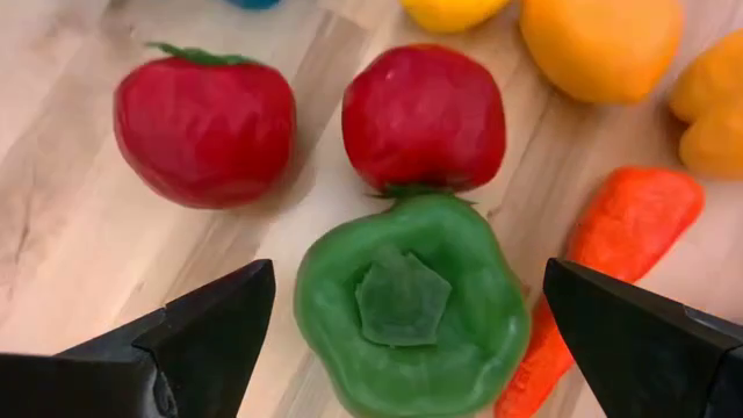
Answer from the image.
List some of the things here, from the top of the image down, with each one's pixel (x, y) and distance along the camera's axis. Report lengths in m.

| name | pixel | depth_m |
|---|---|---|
| orange fruit | [596, 51] | 0.161 |
| yellow lemon | [715, 77] | 0.164 |
| red tomato | [418, 115] | 0.136 |
| red tomato | [199, 135] | 0.127 |
| yellow lemon | [713, 145] | 0.170 |
| orange carrot | [637, 214] | 0.160 |
| green bell pepper | [415, 308] | 0.115 |

